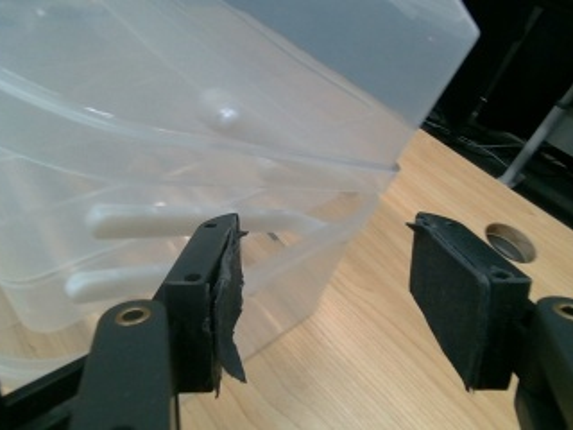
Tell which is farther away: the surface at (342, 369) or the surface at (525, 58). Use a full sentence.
Comparing the surface at (525, 58) and the surface at (342, 369), the more distant object is the surface at (525, 58).
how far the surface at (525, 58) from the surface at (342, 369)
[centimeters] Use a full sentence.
Measured in 3D, the distance from the surface at (525, 58) to the surface at (342, 369) is 186.3 centimeters.
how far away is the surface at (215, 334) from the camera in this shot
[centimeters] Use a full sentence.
The range from the camera to the surface at (215, 334) is 7.4 centimeters.
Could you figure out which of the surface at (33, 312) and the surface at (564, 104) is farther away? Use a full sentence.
Given the surface at (33, 312) and the surface at (564, 104), the farther one from the lens is the surface at (564, 104).
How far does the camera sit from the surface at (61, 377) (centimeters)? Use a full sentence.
From the lens, the surface at (61, 377) is about 6.2 centimeters away.
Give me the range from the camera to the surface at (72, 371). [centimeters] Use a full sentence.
The distance from the camera to the surface at (72, 371) is 6.4 centimeters.
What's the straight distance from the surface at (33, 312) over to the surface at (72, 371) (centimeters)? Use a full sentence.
The distance separating the surface at (33, 312) and the surface at (72, 371) is roughly 20.0 centimeters.
